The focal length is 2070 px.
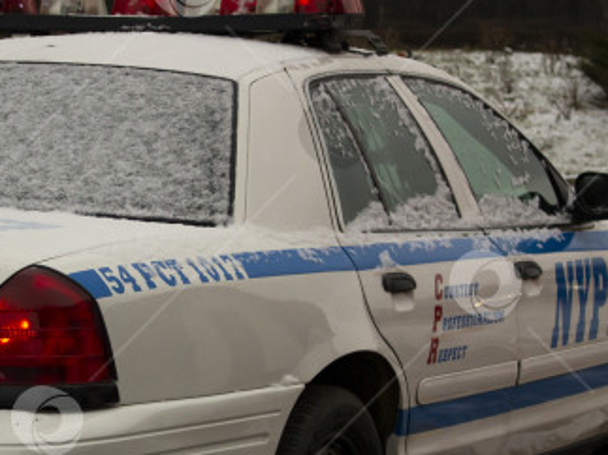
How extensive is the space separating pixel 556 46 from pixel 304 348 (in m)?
35.2

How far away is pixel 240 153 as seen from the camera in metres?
5.11

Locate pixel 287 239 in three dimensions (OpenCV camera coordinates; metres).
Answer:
(-0.04, 0.03, 5.06)

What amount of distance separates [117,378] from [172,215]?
673mm

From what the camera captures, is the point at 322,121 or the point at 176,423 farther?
the point at 322,121

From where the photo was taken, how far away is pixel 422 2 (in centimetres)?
7991

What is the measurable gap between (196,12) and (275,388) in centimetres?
235

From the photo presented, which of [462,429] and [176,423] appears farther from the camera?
[462,429]

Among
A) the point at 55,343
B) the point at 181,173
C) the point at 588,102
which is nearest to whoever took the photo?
the point at 55,343

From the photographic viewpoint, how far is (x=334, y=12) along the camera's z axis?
19.6ft

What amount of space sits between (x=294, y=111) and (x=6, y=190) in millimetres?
856

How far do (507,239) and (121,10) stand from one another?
60.7 inches

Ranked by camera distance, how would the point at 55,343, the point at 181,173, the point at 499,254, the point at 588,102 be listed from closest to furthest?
the point at 55,343
the point at 181,173
the point at 499,254
the point at 588,102

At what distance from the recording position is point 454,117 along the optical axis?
20.9 feet

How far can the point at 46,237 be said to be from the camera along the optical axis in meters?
4.49

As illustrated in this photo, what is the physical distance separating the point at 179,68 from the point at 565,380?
5.68 ft

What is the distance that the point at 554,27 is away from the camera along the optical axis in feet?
221

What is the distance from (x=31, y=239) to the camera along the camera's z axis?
4456 mm

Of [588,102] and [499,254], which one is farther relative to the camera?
[588,102]

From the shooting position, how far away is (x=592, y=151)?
1202 inches

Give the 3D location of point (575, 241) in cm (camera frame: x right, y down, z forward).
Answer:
(85, 5, 661)

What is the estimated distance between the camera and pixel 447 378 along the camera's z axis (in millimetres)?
5668

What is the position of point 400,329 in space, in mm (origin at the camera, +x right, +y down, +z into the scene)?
(248, 266, 5393)
